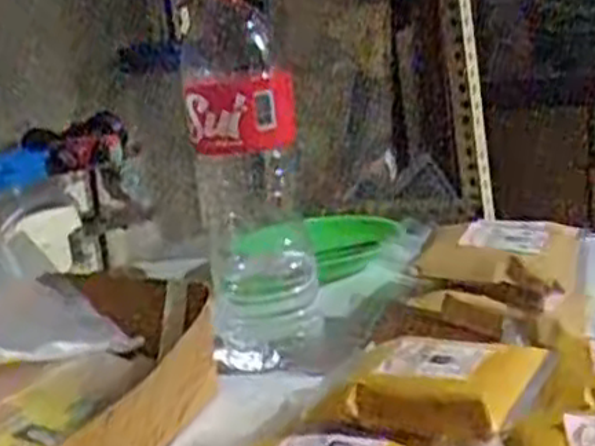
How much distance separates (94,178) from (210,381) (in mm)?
375

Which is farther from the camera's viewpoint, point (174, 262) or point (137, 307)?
point (174, 262)

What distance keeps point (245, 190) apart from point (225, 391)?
0.163 meters

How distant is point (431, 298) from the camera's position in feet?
2.286

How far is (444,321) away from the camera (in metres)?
0.698

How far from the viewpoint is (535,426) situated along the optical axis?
52.4 centimetres

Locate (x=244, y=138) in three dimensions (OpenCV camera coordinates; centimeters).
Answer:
(-4.1, -6.6, 70.0)

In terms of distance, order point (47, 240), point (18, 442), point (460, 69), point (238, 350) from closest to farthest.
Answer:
point (18, 442) → point (238, 350) → point (47, 240) → point (460, 69)

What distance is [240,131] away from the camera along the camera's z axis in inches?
27.36

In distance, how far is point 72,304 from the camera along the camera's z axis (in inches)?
27.25

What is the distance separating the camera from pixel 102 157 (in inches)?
38.40

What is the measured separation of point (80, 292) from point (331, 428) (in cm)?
25.4

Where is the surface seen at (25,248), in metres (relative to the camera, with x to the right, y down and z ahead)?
(-0.218, 0.020, 0.736)

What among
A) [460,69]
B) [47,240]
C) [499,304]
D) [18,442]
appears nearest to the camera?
[18,442]

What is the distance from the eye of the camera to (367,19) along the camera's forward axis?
1331 mm

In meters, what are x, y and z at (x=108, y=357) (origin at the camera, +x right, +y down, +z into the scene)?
(-0.131, 0.093, 0.638)

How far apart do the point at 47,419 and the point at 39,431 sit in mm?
13

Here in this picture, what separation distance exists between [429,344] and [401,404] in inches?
2.51

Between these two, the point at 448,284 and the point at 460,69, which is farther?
the point at 460,69

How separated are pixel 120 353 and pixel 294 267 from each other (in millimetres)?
172

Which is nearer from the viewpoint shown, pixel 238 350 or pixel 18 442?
pixel 18 442

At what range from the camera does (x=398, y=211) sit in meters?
1.180

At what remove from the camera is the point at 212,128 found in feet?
2.312
